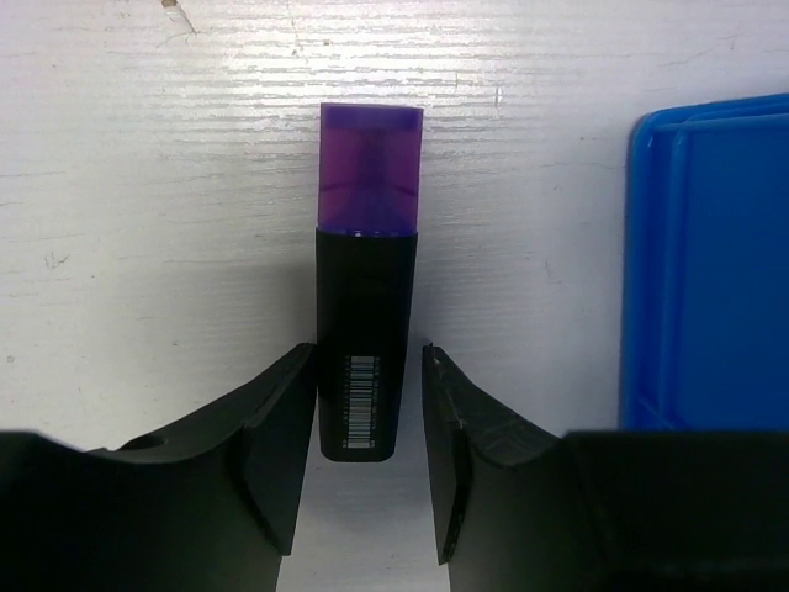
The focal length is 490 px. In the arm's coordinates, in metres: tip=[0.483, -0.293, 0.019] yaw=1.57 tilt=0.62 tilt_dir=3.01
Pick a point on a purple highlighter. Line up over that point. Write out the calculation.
Purple highlighter: at (367, 284)
Going straight down, the gripper lands at: (367, 355)
Offset right in the image ≈ 0.000 m
Offset up in the image ≈ 0.026 m
Image right, in the arm's axes = (cos(yaw), sin(yaw)) = (cos(1.57), sin(1.57)) = (0.001, 1.000)
Image up, in the arm's axes = (-sin(yaw), cos(yaw)) = (-1.000, 0.001)
Move = offset right · image right + offset up · image up = 0.000 · (0.001, 1.000) + 0.026 · (-1.000, 0.001) = (-0.026, 0.000) m
Goal = tip + move = (0.483, -0.293) + (-0.026, 0.000) = (0.457, -0.293) m
Length of the move = √((-0.026)² + 0.000²) = 0.026 m
Already lined up (within 0.02 m)? 0.026 ≥ 0.02, so no
